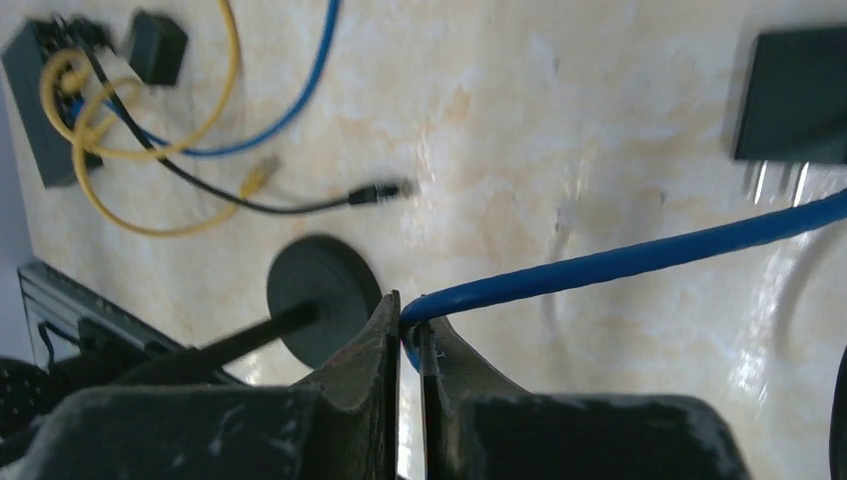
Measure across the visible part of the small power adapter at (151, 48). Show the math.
Physical size ≈ 4.6 cm
Edges: (127, 43), (183, 56)
Apparent size = √((183 − 127)² + (56 − 43)²) = 57 px
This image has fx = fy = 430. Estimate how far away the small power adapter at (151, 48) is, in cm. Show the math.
Distance = focal length × physical size / apparent size = 430 × 4.6 / 57 = 34.7 cm
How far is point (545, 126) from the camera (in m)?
0.225
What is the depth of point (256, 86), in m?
0.328
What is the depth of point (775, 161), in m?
0.177
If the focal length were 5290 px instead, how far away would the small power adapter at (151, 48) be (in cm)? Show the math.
Distance = focal length × physical size / apparent size = 5290 × 4.6 / 57 = 426.9 cm
